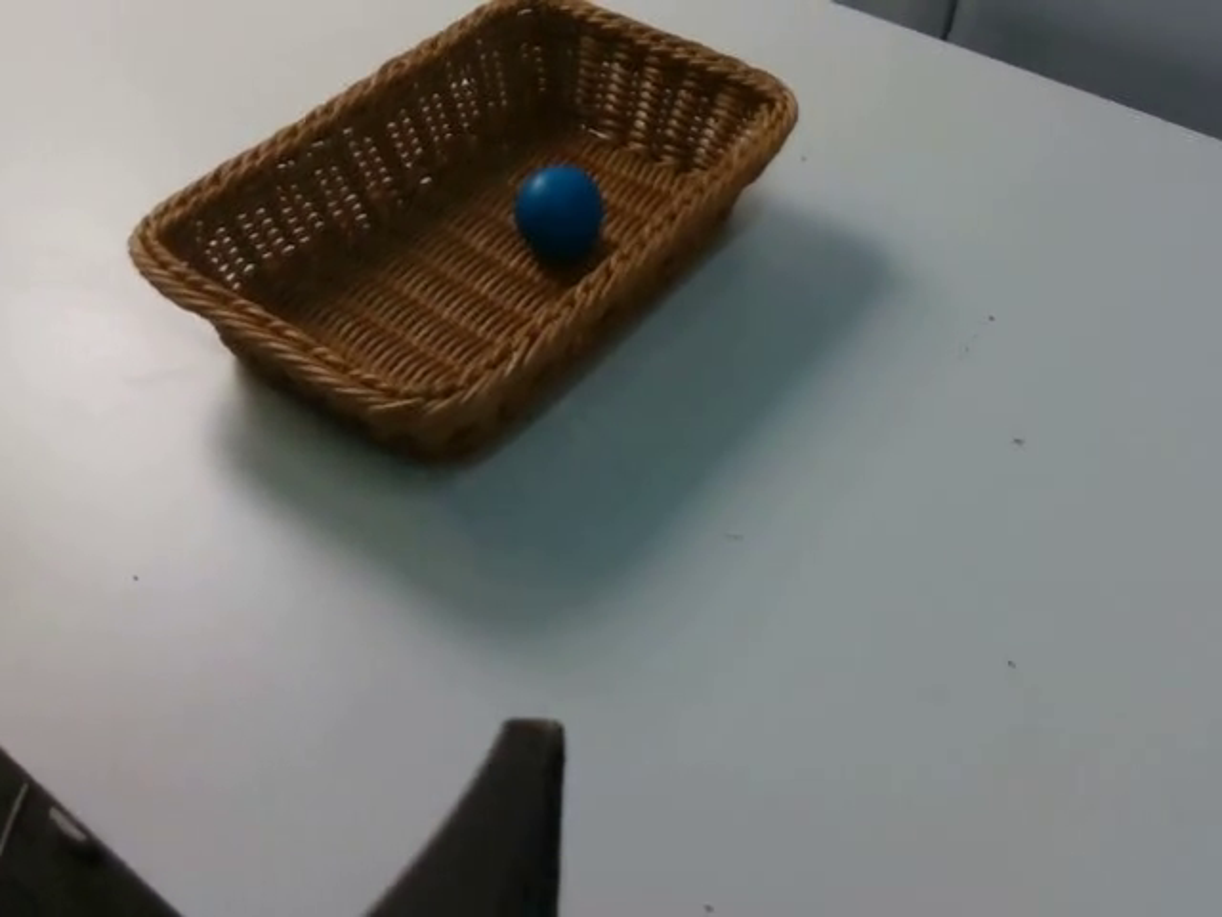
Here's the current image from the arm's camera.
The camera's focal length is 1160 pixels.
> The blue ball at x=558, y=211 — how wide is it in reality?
~0.043 m.
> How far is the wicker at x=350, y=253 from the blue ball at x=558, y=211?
~0.113 m.
